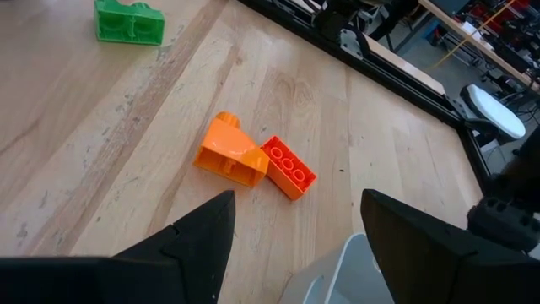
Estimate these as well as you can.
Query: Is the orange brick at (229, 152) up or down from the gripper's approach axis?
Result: down
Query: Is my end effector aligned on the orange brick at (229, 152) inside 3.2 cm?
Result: no
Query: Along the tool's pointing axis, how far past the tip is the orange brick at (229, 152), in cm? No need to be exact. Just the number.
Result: 13
